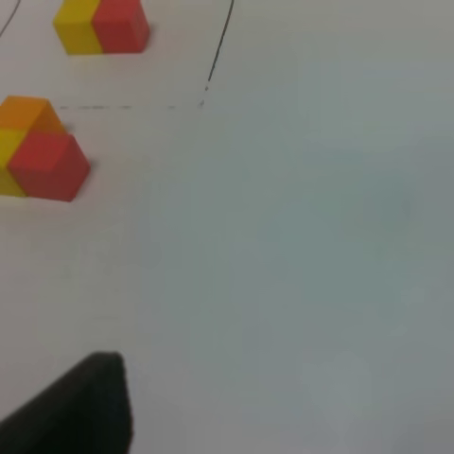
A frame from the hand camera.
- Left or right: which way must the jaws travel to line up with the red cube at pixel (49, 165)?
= left
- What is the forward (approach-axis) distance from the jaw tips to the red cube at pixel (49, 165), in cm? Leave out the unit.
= 33.4
